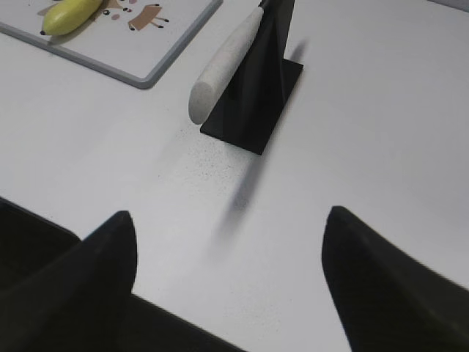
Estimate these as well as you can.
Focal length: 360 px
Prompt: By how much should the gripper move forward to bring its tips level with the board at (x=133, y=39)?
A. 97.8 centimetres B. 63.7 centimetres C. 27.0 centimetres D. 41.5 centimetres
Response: D

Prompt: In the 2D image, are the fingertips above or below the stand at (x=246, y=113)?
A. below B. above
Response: A

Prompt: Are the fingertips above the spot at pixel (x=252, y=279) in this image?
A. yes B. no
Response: A

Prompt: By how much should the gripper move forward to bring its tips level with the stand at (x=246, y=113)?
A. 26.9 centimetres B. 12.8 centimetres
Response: A

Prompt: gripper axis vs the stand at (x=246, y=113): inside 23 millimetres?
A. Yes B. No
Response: B

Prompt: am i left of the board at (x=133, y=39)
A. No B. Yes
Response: A

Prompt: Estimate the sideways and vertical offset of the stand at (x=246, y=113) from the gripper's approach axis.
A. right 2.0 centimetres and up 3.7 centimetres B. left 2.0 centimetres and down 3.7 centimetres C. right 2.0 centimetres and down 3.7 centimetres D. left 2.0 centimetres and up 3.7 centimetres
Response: C

